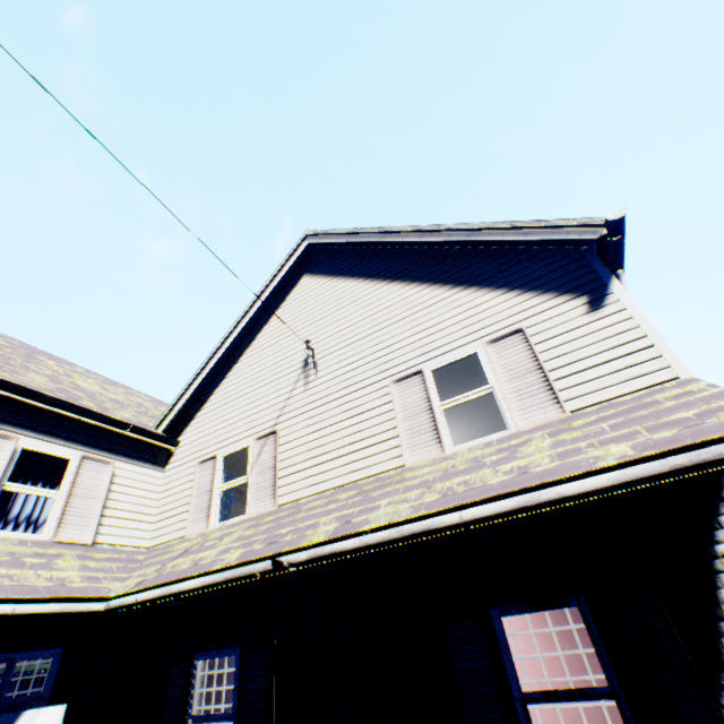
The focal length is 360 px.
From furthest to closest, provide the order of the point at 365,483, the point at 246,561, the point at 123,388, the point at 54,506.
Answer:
the point at 123,388 → the point at 54,506 → the point at 365,483 → the point at 246,561

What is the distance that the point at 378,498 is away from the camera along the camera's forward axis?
4902 millimetres

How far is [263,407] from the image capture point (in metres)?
8.05

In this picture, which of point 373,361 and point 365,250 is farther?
point 365,250

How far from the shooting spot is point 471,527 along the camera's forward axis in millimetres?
3744

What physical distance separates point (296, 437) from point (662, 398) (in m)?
5.67

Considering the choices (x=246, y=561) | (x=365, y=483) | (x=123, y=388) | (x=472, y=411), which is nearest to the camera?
(x=246, y=561)

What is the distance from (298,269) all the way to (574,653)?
33.5ft

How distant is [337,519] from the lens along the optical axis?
15.8 ft

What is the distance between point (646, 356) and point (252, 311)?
8.14m

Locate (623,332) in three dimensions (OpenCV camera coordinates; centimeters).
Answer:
(357, -41, 494)

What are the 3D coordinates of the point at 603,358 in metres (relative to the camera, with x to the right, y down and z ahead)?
(3.28, -0.05, 4.92)

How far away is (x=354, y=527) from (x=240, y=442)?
439 centimetres

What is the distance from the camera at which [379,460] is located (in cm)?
594

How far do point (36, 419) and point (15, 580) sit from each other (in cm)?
303

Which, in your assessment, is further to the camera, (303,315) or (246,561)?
(303,315)

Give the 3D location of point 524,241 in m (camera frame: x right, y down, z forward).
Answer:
(2.72, -2.02, 6.06)

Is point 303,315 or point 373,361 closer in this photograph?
point 373,361

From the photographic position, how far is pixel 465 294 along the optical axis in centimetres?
663

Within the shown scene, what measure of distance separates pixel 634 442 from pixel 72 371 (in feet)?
46.0

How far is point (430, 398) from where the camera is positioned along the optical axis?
5.97 metres

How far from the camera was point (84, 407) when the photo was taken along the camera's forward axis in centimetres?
739

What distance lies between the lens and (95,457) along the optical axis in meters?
7.51
